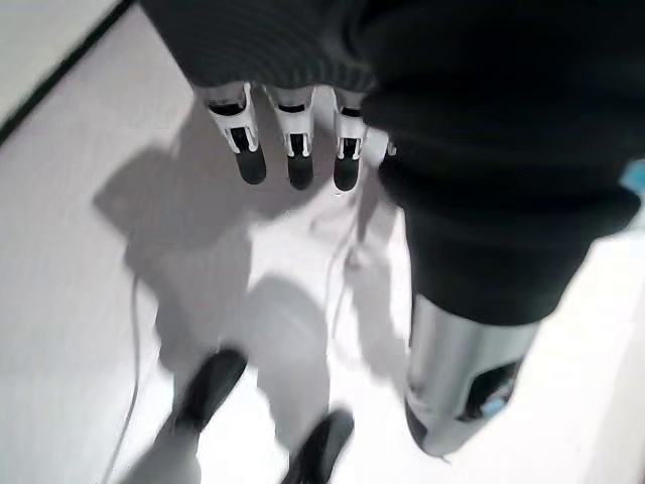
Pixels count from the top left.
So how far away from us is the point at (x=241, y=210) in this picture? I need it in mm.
615 millimeters
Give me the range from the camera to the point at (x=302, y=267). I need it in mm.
639 millimeters
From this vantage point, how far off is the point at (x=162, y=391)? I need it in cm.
55.4 centimeters
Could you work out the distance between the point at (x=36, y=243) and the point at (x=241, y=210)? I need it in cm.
33.8 centimeters
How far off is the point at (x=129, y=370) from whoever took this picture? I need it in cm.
54.1 centimeters
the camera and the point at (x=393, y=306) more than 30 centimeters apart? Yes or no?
yes
